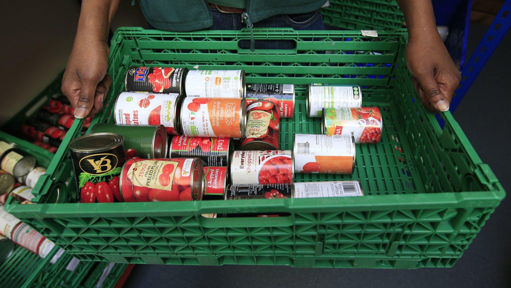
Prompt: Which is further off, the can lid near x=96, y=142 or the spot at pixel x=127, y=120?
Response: the spot at pixel x=127, y=120

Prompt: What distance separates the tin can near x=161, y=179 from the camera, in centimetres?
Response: about 44.7 centimeters

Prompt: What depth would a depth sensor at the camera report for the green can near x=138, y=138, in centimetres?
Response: about 52.3 centimeters

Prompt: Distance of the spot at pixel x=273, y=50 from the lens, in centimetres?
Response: about 63.7 centimeters

